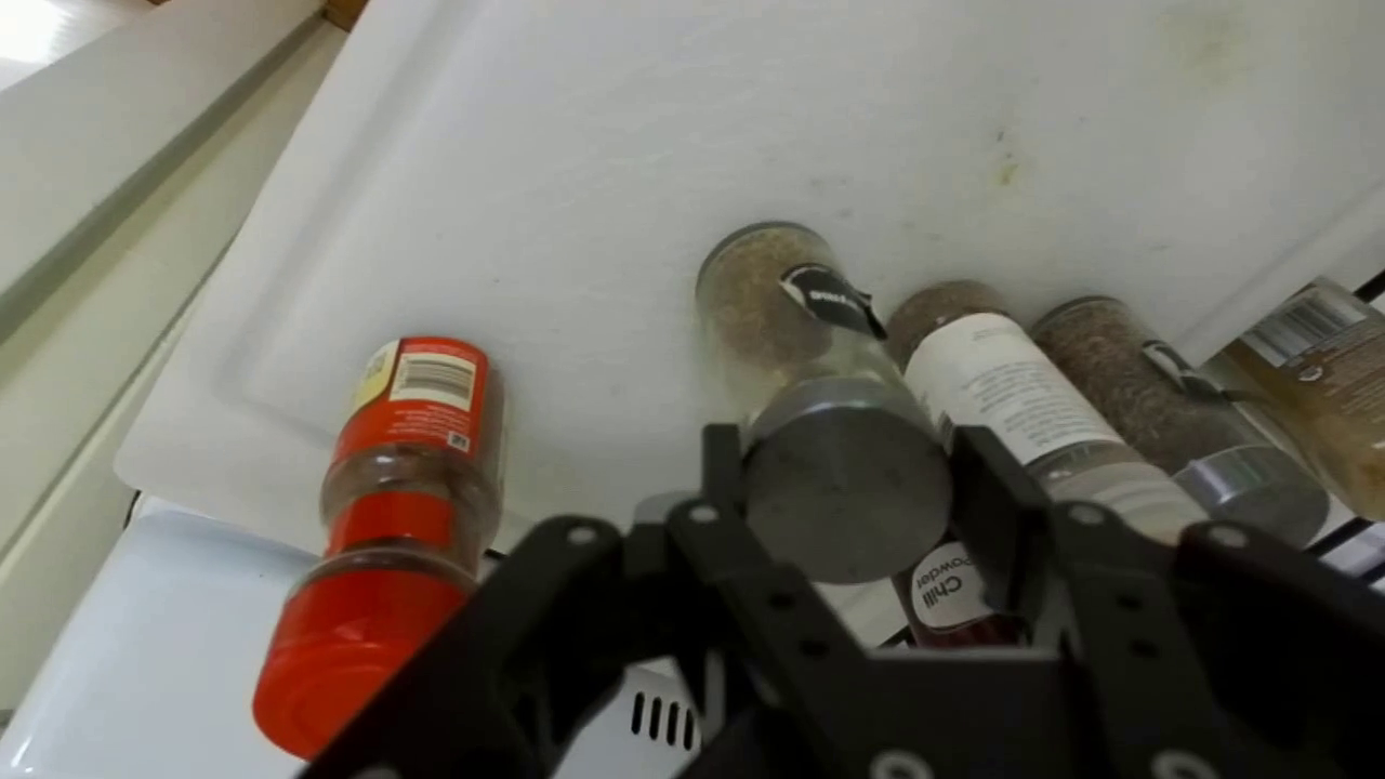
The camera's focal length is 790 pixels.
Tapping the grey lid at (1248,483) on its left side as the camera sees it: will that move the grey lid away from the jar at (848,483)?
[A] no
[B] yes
B
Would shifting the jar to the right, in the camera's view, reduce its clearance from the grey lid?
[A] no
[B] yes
B
